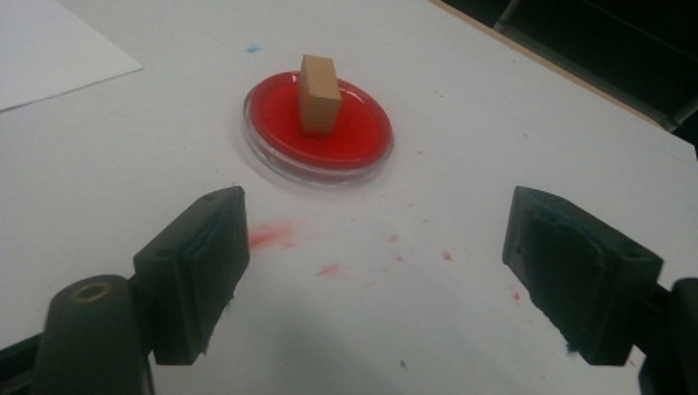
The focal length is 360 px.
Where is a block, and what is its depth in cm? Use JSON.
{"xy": [320, 92], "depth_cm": 15.9}
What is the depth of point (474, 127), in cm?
25.6
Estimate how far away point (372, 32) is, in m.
0.311
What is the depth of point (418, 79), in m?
0.278
